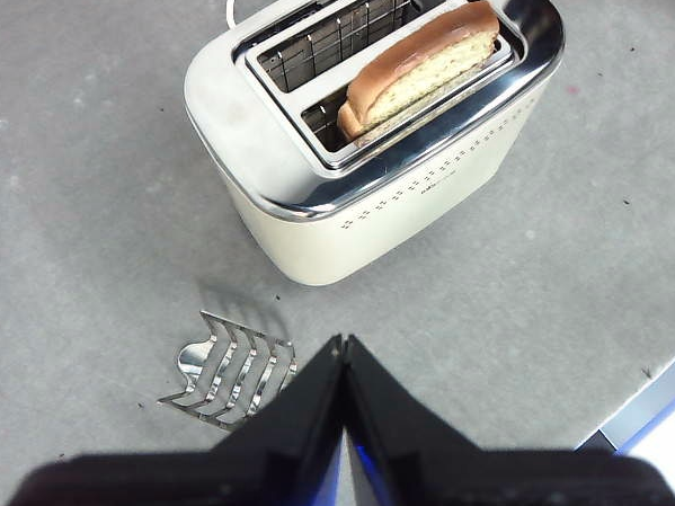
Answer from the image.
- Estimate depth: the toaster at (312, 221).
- 306 millimetres
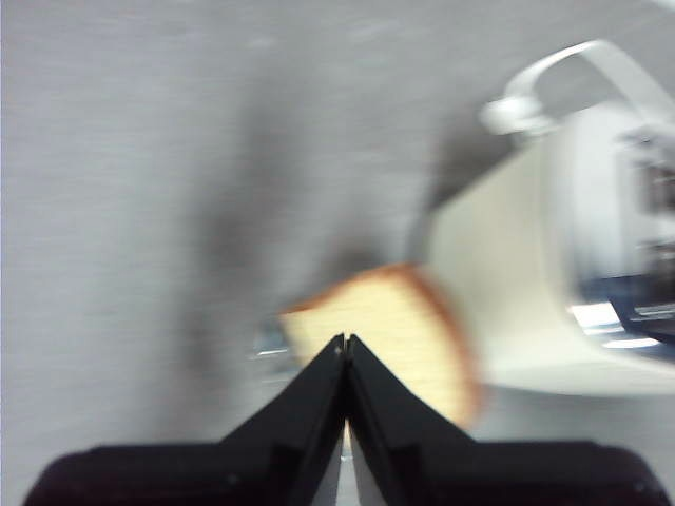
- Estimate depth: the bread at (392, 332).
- 264 millimetres
